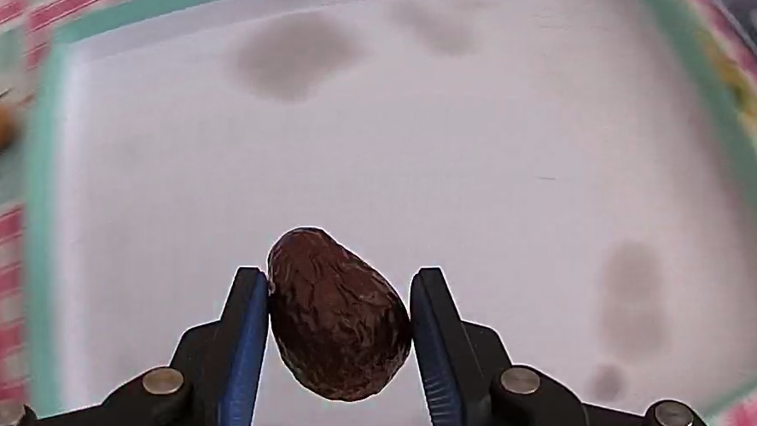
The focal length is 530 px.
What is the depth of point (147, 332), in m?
0.183
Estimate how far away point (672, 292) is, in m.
0.171
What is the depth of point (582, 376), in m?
0.162
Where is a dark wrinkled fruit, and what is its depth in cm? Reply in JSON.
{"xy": [343, 330], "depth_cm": 10.5}
